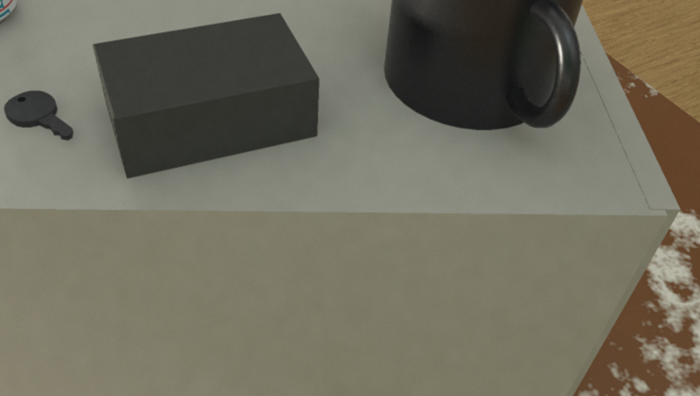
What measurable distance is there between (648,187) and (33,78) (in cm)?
30.6

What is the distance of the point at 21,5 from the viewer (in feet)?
1.350

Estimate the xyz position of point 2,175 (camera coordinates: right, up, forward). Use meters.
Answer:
(-0.154, 0.010, 0.320)

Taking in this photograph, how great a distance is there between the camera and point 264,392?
430 mm

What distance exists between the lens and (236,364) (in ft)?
1.330

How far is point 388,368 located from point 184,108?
0.643 feet

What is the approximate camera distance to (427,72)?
1.139 ft

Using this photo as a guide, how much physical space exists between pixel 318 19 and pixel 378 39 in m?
0.039

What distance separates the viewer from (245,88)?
0.315 m

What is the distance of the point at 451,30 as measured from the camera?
0.325 m

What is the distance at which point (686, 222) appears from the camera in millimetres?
926

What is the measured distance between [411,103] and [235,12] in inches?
4.94

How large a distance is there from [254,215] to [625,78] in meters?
0.962

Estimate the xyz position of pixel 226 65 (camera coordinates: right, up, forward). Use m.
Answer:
(-0.055, 0.060, 0.326)

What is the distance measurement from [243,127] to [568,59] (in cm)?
14.3

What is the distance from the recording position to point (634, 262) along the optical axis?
0.352 meters

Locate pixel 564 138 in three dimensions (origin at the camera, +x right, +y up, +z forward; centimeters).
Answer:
(10.7, 3.0, 36.0)

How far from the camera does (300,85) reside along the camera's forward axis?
323 mm
